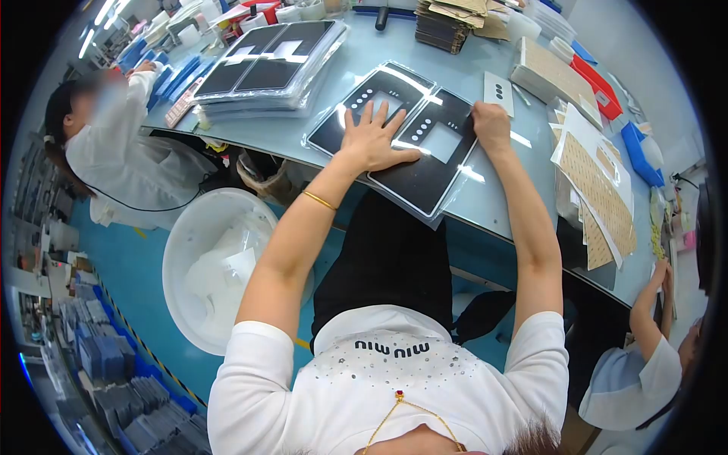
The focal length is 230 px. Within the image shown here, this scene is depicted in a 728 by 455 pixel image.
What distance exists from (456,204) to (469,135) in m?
0.15

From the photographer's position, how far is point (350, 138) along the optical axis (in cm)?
35.9

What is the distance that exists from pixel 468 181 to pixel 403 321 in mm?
275

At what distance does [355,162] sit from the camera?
0.33m

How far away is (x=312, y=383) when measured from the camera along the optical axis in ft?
0.66

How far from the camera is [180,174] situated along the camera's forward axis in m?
0.70

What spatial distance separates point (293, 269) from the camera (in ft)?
0.97

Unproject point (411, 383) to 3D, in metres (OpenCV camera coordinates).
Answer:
(0.060, 0.167, 0.222)

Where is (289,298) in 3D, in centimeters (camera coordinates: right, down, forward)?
(-8.5, 7.6, 27.1)

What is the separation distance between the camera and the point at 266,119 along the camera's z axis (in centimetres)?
40.8

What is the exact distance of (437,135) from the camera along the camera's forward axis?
38.8 centimetres

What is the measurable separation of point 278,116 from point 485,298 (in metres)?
0.89

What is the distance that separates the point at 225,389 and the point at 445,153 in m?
0.46

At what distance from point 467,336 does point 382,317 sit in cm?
52.6

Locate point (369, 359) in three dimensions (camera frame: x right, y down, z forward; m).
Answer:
(0.013, 0.146, 0.250)

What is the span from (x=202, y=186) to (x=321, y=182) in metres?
0.63

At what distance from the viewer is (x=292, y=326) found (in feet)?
0.85

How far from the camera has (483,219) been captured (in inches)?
13.99
